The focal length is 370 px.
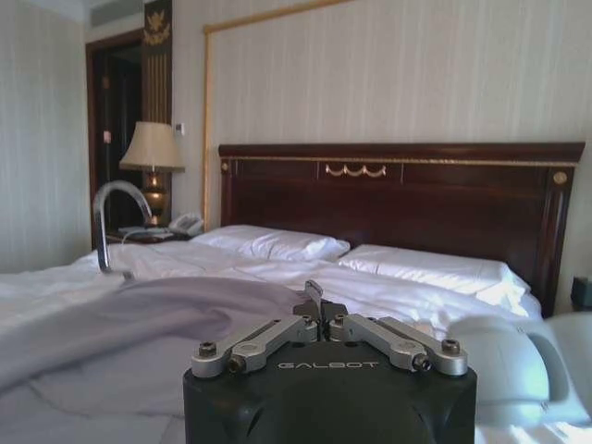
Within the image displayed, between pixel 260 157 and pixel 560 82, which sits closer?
pixel 560 82

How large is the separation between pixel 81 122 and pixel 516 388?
12.996ft

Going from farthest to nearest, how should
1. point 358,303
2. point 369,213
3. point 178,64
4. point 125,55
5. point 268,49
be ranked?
point 125,55, point 178,64, point 268,49, point 369,213, point 358,303

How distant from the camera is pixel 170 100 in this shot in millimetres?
2778

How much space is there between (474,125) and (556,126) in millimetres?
325

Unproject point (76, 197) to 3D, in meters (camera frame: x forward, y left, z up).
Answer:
(3.433, 2.104, 0.279)

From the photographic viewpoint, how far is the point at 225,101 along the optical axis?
2498 mm

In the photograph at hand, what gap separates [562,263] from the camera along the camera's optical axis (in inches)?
60.69

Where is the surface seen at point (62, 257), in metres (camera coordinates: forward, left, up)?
(3.387, 2.208, -0.288)

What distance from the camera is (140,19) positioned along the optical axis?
9.470 ft

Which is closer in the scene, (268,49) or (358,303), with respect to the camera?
(358,303)

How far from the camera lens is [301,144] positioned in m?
2.135

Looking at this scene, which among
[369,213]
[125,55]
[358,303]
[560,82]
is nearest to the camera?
[358,303]

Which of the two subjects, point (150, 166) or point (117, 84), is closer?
point (150, 166)

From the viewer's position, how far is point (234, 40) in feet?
7.888

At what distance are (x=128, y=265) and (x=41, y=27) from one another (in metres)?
2.812

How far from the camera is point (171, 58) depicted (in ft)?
8.954

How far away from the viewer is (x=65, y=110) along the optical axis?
128.51 inches

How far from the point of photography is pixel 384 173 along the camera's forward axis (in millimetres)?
1906

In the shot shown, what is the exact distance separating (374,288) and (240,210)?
1.493 metres

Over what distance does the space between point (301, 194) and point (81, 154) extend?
8.073 feet

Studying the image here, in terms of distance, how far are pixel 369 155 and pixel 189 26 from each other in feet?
5.658

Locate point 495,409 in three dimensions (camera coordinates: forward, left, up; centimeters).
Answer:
(31.5, -17.2, -15.9)
